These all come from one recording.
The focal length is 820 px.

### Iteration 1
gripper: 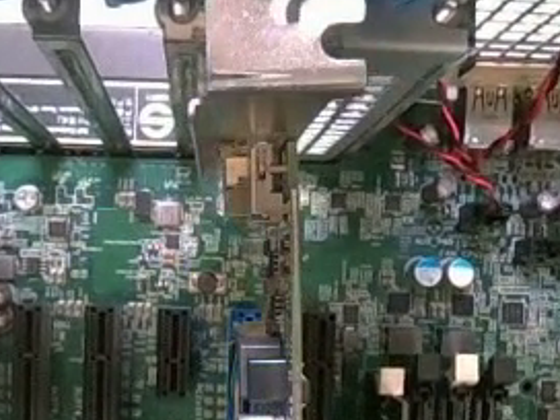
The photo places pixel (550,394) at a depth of 0.24 m.
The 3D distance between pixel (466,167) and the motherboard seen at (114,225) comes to 0.10 m.
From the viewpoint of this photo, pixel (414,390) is 0.23 m away.

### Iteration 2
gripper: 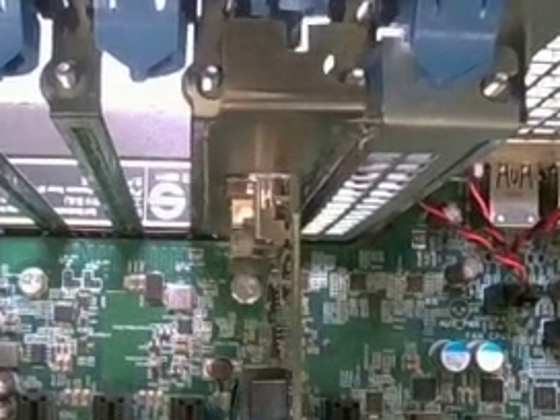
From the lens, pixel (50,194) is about 0.17 m away.
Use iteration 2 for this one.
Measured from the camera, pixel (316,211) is 0.18 m away.

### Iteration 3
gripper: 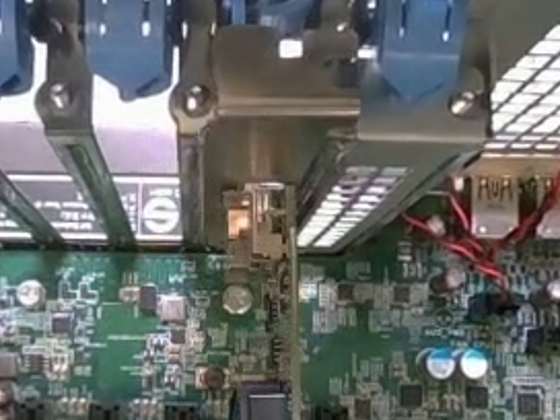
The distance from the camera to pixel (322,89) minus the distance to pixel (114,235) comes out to -0.08 m.

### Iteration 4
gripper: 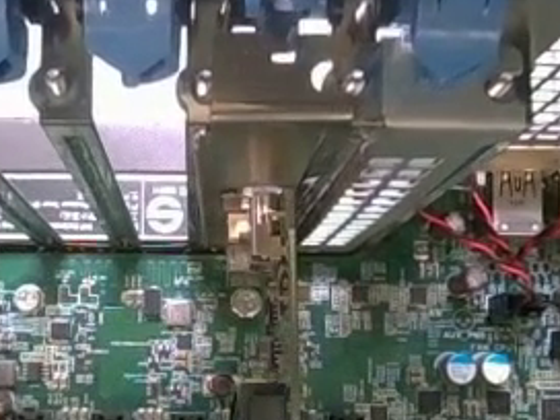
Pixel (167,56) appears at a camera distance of 0.11 m.
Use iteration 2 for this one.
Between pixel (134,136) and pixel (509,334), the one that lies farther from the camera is pixel (509,334).
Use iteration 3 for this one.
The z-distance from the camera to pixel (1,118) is 0.12 m.
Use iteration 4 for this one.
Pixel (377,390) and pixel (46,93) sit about 0.13 m from each other.
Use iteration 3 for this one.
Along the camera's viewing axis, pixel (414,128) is 0.13 m out.
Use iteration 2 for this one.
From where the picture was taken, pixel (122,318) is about 0.22 m away.
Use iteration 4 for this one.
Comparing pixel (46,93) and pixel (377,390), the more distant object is pixel (377,390).
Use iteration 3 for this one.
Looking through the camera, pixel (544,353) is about 0.23 m away.
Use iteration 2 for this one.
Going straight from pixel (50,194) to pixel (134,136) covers 0.05 m.
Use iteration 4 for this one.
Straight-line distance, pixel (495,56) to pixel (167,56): 0.04 m.
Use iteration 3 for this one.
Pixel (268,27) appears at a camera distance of 0.12 m.
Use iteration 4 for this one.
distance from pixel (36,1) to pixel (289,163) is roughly 0.05 m
